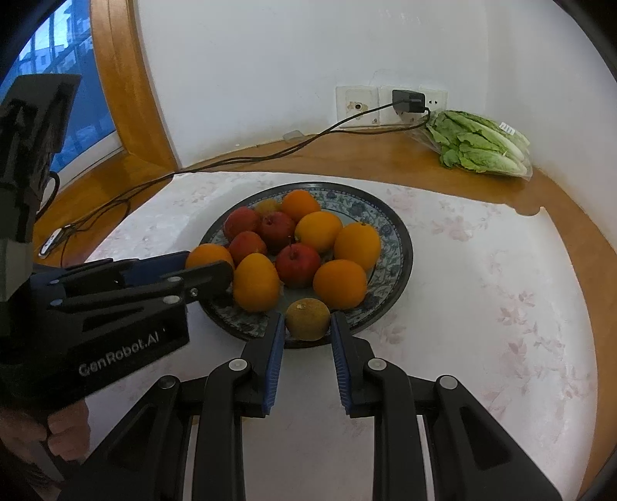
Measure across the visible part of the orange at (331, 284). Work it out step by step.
Physical size ≈ 3.3 cm
Edges: (313, 285), (366, 284)
Size in the image = √((366 - 313)² + (285 - 284)²) = 53 px
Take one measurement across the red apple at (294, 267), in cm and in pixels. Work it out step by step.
Physical size ≈ 2.9 cm
Edges: (286, 285), (306, 245)
Size in the image = √((306 - 286)² + (285 - 245)²) = 45 px
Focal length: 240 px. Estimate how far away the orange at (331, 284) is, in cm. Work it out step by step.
Distance = focal length · physical size / size in the image = 240 · 3.3 / 53 = 14.9 cm
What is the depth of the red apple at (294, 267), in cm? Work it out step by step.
Distance = focal length · physical size / size in the image = 240 · 2.9 / 45 = 15.5 cm
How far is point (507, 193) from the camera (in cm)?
24.3
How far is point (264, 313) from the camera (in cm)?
15.8
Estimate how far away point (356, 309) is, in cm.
14.8
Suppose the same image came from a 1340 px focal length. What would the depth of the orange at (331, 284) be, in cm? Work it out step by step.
Distance = focal length · physical size / size in the image = 1340 · 3.3 / 53 = 83.4 cm
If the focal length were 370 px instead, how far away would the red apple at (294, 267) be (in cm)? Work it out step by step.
Distance = focal length · physical size / size in the image = 370 · 2.9 / 45 = 23.8 cm
